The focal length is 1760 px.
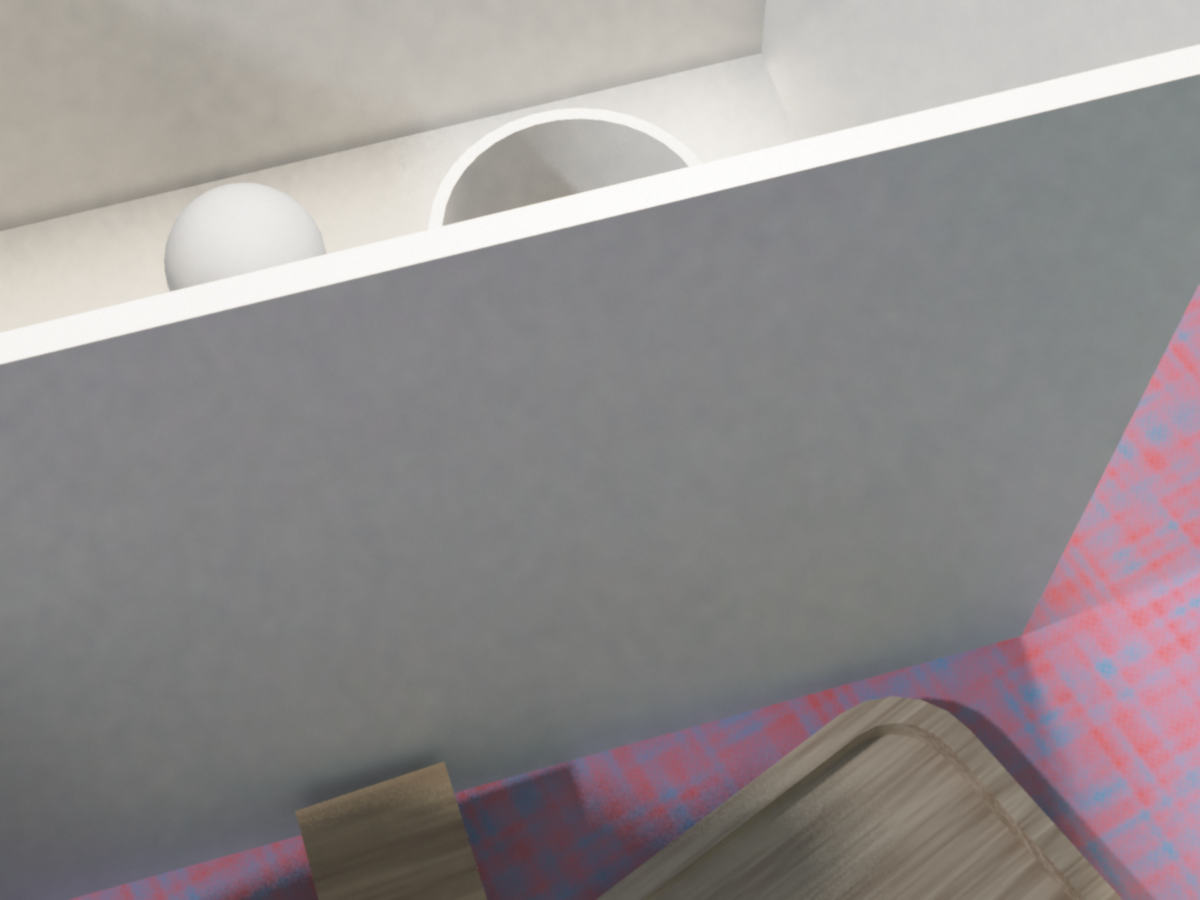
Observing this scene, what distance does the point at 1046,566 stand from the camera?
1.316ft

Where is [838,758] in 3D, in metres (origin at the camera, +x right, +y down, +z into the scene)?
(0.057, 0.074, 0.423)

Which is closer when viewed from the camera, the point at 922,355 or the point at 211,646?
the point at 922,355

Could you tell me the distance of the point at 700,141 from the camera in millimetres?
512

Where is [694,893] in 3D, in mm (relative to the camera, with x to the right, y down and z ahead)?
(22, 103, 409)

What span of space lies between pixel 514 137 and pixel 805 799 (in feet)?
0.565

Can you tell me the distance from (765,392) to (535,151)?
15.5 centimetres

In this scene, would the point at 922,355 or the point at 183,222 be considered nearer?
the point at 922,355

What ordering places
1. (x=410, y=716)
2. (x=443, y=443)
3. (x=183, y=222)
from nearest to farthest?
1. (x=443, y=443)
2. (x=410, y=716)
3. (x=183, y=222)

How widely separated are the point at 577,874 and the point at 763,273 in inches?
7.99

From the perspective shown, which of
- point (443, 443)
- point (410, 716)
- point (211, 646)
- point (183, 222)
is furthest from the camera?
point (183, 222)

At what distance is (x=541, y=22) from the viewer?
489mm

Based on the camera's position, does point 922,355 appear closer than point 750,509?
Yes

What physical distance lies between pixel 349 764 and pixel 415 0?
0.674ft

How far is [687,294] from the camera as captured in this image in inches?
10.14

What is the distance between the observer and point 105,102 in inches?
18.46

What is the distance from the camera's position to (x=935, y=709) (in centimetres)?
42.0

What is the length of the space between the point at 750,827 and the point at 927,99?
0.570 feet

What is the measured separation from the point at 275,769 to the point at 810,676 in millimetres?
129

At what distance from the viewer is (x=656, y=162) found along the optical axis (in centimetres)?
42.2

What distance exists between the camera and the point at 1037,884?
0.408m

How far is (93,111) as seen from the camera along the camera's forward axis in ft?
1.544

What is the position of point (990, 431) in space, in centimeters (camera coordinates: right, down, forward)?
(7.3, -0.3, 32.9)
